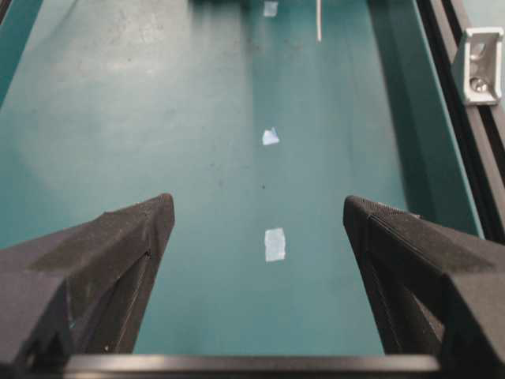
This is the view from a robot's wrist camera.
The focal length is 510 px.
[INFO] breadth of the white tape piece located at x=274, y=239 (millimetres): 10
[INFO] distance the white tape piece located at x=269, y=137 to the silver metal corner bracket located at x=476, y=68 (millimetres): 117
